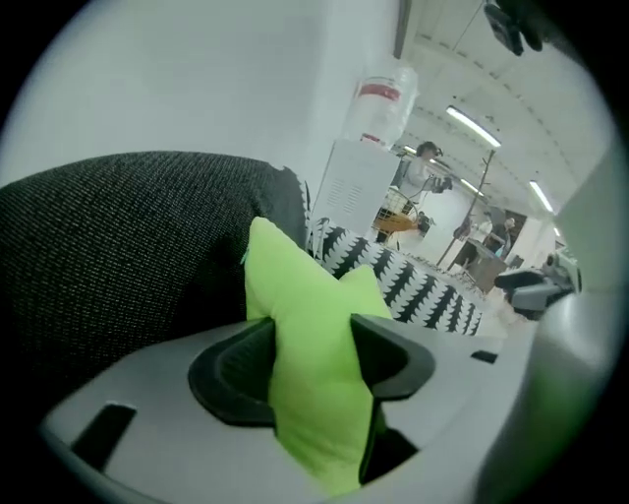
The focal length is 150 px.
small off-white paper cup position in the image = no small off-white paper cup in this image
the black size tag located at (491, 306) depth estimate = black size tag not found
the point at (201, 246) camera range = 0.106 m
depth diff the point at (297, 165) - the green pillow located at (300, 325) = 0.268 m
